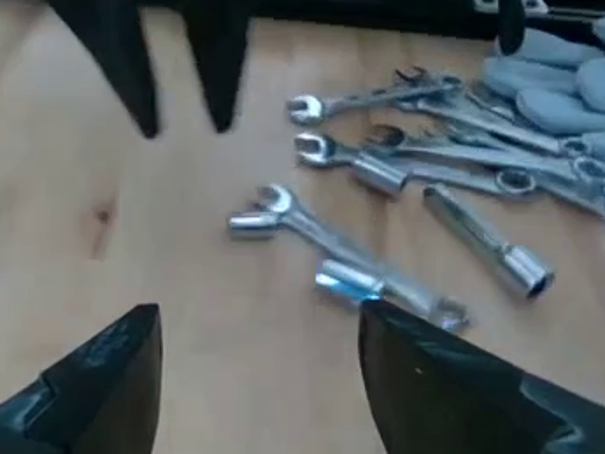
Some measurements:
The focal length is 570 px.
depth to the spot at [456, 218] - 0.29 m
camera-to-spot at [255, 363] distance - 0.22 m
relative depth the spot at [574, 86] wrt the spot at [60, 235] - 0.13 m
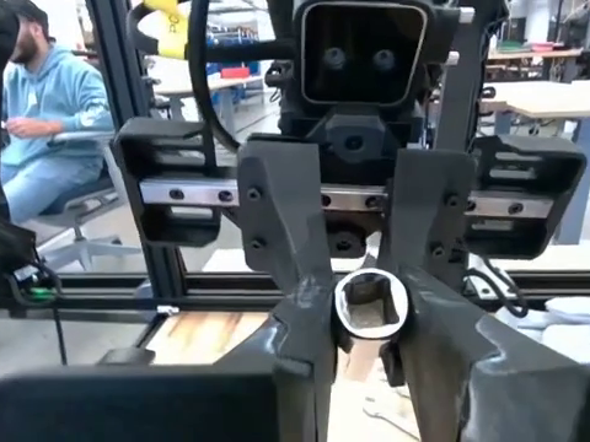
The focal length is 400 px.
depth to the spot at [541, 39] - 3.66 m
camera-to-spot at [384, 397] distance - 0.37 m
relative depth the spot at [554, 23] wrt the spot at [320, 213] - 3.41 m
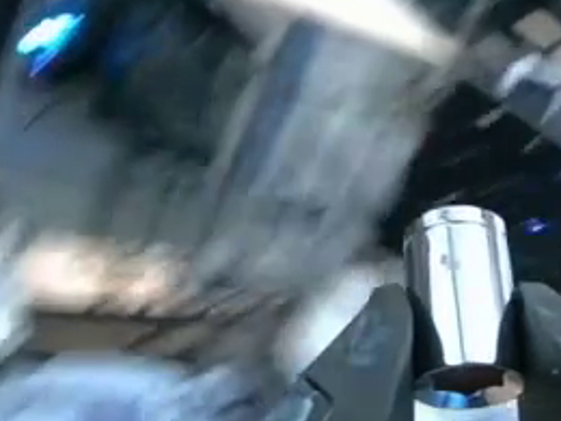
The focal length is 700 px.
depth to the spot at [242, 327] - 0.76 m
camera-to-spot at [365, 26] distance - 2.04 m
